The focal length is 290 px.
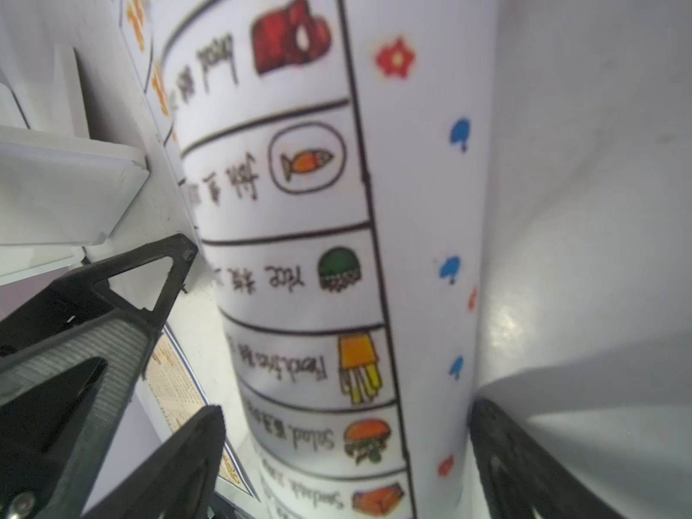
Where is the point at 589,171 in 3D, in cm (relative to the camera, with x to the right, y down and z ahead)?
(5.1, -1.7, 6.1)

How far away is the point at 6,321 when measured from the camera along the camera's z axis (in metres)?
0.14

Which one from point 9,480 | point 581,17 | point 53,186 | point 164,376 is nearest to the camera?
point 581,17

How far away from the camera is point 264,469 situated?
3.86 inches

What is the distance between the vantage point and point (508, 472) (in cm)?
7.8

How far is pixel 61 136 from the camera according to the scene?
156 mm

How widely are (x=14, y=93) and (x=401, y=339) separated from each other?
1.868 ft

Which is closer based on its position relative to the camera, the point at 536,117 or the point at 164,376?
the point at 536,117

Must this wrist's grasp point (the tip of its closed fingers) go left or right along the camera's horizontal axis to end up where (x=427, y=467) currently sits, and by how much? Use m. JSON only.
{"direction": "right", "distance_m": 0.024}

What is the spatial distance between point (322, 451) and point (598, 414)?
0.07 meters

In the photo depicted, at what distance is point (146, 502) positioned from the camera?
0.06m

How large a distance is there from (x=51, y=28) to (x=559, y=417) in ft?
1.22

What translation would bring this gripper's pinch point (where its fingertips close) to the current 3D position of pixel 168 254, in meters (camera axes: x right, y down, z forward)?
(-0.110, -0.052, 0.083)

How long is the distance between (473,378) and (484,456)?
2.1 centimetres

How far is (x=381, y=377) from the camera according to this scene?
0.07 m

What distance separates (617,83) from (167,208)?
227 millimetres

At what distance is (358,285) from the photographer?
65mm

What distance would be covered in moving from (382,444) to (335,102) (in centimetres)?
7.9

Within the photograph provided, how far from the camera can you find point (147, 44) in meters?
0.14

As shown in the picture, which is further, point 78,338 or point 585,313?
point 78,338

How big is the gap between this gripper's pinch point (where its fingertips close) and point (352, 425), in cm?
2.1

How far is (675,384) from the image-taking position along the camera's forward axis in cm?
6.5

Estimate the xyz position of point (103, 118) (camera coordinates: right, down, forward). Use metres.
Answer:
(-0.181, -0.098, 0.214)

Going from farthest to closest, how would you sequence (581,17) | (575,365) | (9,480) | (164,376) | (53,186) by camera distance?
(164,376)
(53,186)
(9,480)
(575,365)
(581,17)

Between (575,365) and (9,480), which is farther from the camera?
(9,480)

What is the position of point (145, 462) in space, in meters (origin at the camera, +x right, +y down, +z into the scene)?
(-0.048, 0.045, 0.070)

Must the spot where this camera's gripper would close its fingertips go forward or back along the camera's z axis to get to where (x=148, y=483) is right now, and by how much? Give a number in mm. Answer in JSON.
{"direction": "back", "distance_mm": 32}
